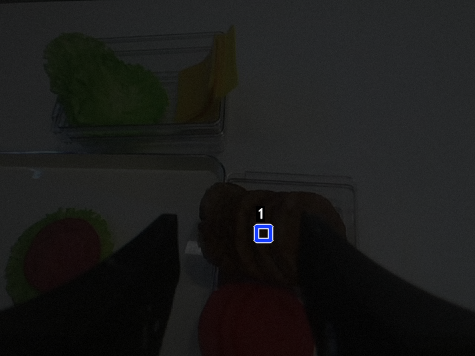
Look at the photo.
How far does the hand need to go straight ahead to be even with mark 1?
Around 19.0 centimetres
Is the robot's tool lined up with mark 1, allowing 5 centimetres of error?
No
